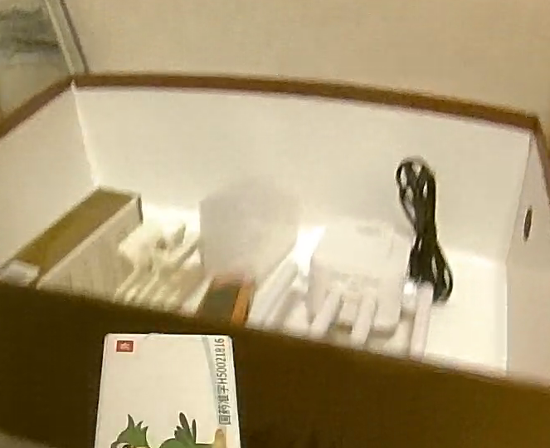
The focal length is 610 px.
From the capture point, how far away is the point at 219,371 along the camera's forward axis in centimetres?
15.5

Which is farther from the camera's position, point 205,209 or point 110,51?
point 110,51

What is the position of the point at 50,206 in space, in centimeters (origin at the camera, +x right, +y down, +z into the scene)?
(-16.9, -1.7, 45.1)

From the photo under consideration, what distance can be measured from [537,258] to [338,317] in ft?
0.397

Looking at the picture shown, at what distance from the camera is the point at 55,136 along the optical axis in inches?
17.53

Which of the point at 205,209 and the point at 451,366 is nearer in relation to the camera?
the point at 451,366

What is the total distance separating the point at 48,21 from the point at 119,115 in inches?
8.29

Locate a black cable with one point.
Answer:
[421, 228]

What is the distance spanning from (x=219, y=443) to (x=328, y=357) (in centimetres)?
7.1

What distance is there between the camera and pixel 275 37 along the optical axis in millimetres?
593

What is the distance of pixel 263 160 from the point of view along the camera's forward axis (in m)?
0.452

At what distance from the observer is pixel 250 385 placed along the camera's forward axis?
0.721ft

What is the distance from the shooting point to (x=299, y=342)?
7.94 inches

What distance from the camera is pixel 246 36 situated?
598 mm

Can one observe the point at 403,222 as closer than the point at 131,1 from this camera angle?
Yes

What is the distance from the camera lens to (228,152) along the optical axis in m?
0.455

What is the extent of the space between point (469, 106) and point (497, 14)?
196mm

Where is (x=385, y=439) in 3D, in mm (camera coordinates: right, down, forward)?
(42, 77, 216)
